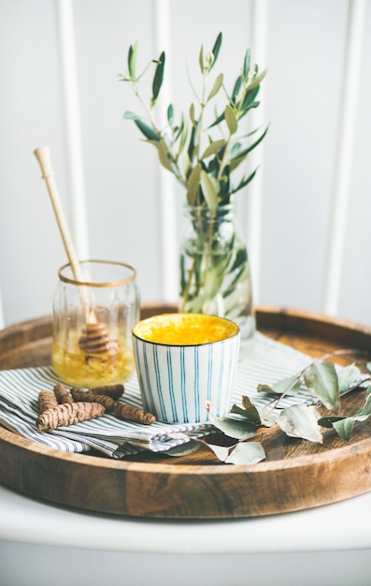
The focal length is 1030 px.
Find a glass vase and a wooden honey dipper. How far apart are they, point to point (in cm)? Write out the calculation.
Glass vase: pixel (217, 268), depth ~ 84.2 cm
Wooden honey dipper: pixel (92, 326), depth ~ 80.6 cm
Offset in the image plane ~ 11.0 cm
Depth offset = 84.2 - 80.6 = 3.6 cm
Distance = sqrt(offset in the image plane**2 + depth offset**2) = sqrt(11.0**2 + 3.6**2) = 11.6 cm
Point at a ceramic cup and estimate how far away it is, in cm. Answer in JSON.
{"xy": [186, 365], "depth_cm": 72.5}
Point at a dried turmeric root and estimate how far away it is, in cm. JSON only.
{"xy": [68, 415], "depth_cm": 73.4}
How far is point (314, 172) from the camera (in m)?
1.056
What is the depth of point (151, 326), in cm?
76.5
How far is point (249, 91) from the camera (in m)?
0.798
